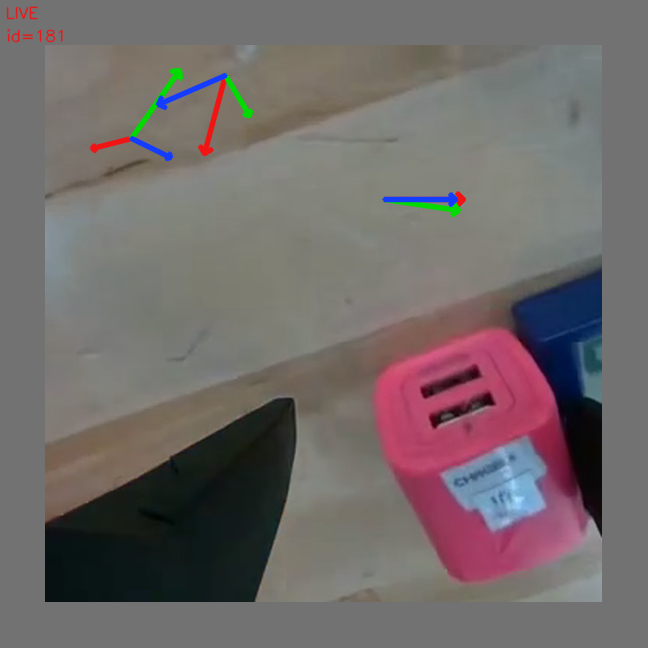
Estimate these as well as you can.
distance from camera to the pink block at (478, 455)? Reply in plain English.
The range from the camera to the pink block at (478, 455) is 83 mm.
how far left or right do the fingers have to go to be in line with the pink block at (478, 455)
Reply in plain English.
The left/right gap between the gripper fingers and the pink block at (478, 455) measures 5 mm right.
